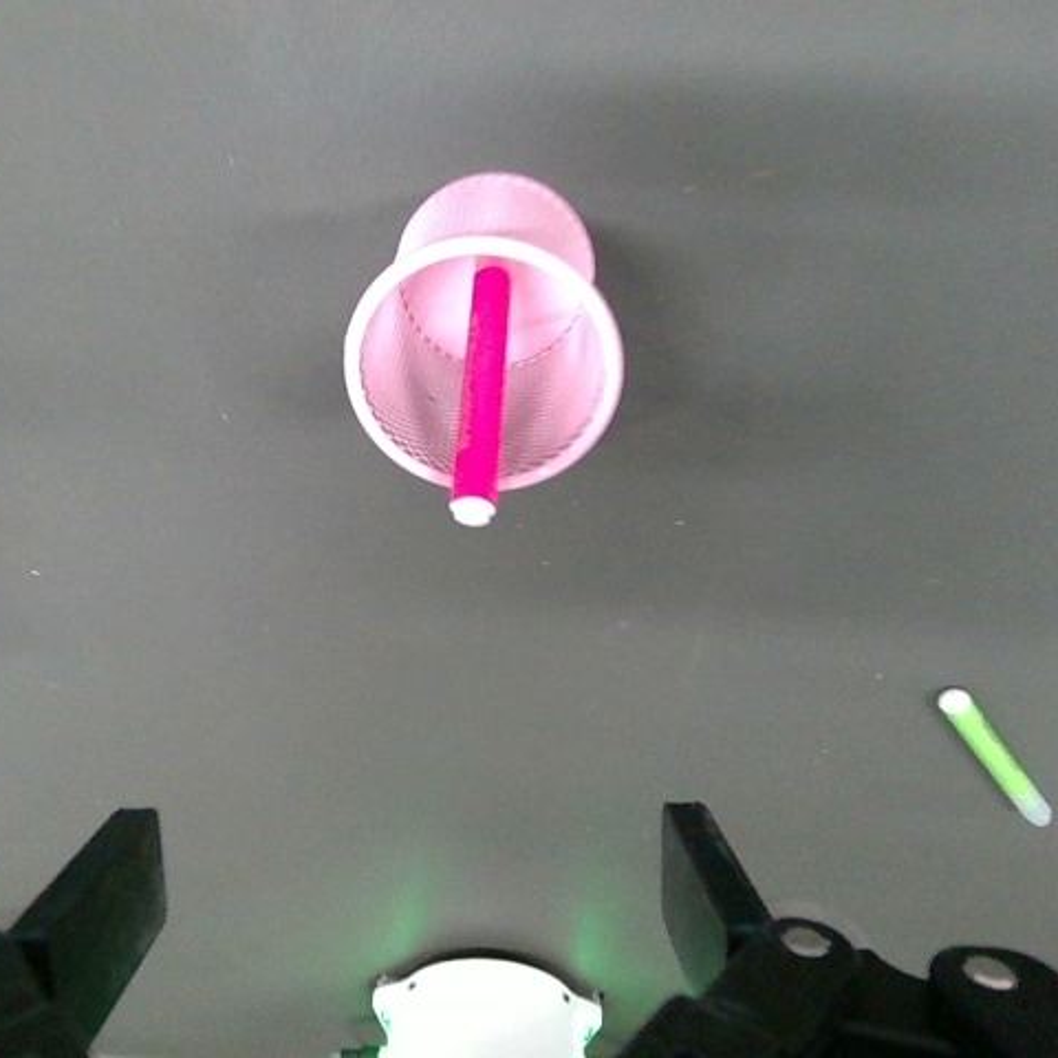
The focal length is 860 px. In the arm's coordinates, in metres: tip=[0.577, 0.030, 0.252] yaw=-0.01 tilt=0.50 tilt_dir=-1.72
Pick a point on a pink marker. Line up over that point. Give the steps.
Pink marker: at (486, 369)
Where the gripper would land: (470, 486)
Offset right in the picture ≈ 0.004 m
Offset up in the picture ≈ 0.028 m
Picture right, in the arm's axes = (cos(yaw), sin(yaw)) = (cos(-0.01), sin(-0.01)) = (1.000, -0.010)
Picture up, in the arm's axes = (-sin(yaw), cos(yaw)) = (0.010, 1.000)
Move = offset right * picture right + offset up * picture up = 0.004 * (1.000, -0.010) + 0.028 * (0.010, 1.000) = (0.004, 0.028) m
New position = tip + move = (0.577, 0.030) + (0.004, 0.028) = (0.581, 0.058) m
Length of the move = sqrt(0.004^2 + 0.028^2) = 0.028 m
Lined up before the move (within 0.02 m)? 0.028 >= 0.02, so no
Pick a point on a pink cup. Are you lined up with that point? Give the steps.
Pink cup: at (415, 353)
Where the gripper would land: (470, 486)
Offset right in the picture ≈ -0.029 m
Offset up in the picture ≈ 0.012 m
Picture right, in the arm's axes = (cos(yaw), sin(yaw)) = (cos(-0.01), sin(-0.01)) = (1.000, -0.010)
Picture up, in the arm's axes = (-sin(yaw), cos(yaw)) = (0.010, 1.000)
Move = offset right * picture right + offset up * picture up = -0.029 * (1.000, -0.010) + 0.012 * (0.010, 1.000) = (-0.029, 0.012) m
New position = tip + move = (0.577, 0.030) + (-0.029, 0.012) = (0.548, 0.042) m
Length of the move = sqrt((-0.029)^2 + 0.012^2) = 0.031 m
Lined up (within 0.02 m)? 0.031 >= 0.02, so no
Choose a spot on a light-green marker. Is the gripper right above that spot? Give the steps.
Light-green marker: at (955, 704)
Where the gripper would land: (470, 486)
Offset right in the picture ≈ 0.260 m
Offset up in the picture ≈ -0.199 m
Picture right, in the arm's axes = (cos(yaw), sin(yaw)) = (cos(-0.01), sin(-0.01)) = (1.000, -0.010)
Picture up, in the arm's axes = (-sin(yaw), cos(yaw)) = (0.010, 1.000)
Move = offset right * picture right + offset up * picture up = 0.260 * (1.000, -0.010) + (-0.199) * (0.010, 1.000) = (0.258, -0.202) m
New position = tip + move = (0.577, 0.030) + (0.258, -0.202) = (0.835, -0.172) m
Length of the move = sqrt(0.258^2 + (-0.202)^2) = 0.328 m
Lined up (within 0.02 m)? 0.328 >= 0.02, so no
